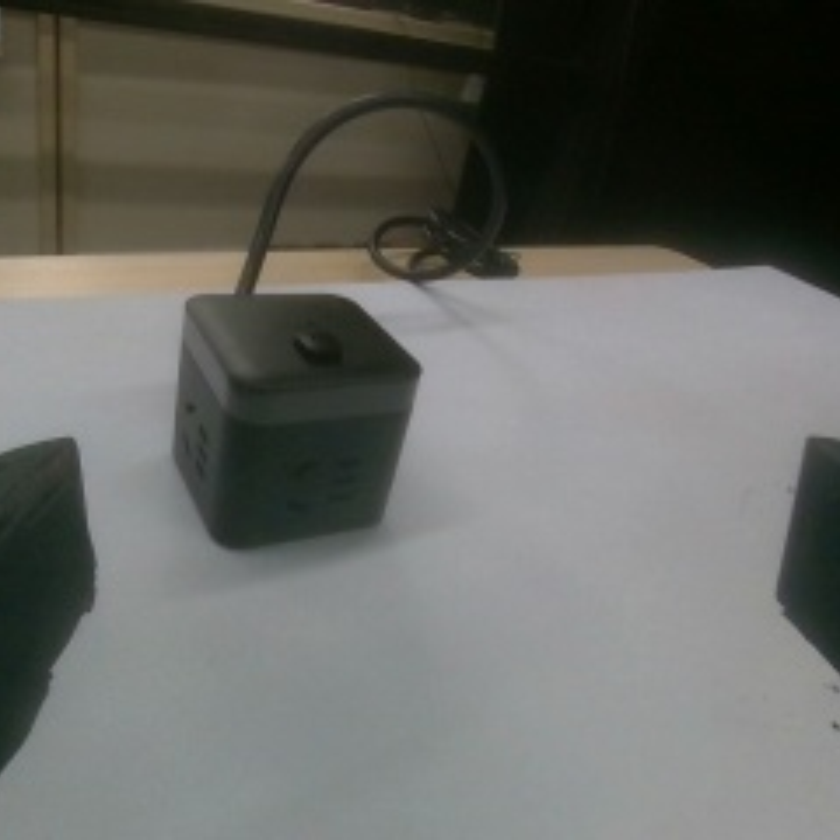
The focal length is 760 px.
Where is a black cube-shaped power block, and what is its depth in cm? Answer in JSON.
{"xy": [299, 379], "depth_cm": 20.6}
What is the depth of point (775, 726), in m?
0.208
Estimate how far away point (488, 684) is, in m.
0.201
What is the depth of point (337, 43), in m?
1.355
